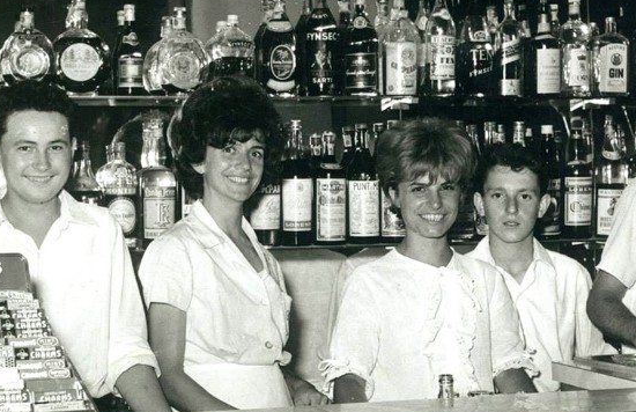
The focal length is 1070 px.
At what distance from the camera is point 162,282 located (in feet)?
7.62

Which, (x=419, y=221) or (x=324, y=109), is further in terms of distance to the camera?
(x=324, y=109)

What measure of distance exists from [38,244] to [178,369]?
16.7 inches

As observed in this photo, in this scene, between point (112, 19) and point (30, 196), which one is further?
point (112, 19)

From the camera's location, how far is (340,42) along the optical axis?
332 cm

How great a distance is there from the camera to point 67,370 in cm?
151

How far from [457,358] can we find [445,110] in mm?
1342

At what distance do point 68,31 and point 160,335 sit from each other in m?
1.23

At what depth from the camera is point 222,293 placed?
2.39 meters

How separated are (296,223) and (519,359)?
1.06 m

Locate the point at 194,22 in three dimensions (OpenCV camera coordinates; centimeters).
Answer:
(-39, -58, 338)

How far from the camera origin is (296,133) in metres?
3.39

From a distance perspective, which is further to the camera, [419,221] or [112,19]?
[112,19]

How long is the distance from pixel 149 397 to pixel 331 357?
392mm

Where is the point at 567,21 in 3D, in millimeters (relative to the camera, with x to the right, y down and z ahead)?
(868, -643, 3701)

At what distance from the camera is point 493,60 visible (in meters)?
3.47

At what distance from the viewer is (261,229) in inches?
127

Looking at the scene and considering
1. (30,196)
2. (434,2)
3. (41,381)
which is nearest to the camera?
(41,381)

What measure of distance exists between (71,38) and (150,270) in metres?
1.06

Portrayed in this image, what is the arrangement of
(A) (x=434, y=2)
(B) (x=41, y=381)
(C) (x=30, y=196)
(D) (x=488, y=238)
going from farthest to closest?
(A) (x=434, y=2), (D) (x=488, y=238), (C) (x=30, y=196), (B) (x=41, y=381)

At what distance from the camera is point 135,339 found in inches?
87.5

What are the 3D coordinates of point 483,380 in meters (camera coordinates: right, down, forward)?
(0.36, 0.38, 2.31)

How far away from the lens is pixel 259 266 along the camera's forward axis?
2.51 meters
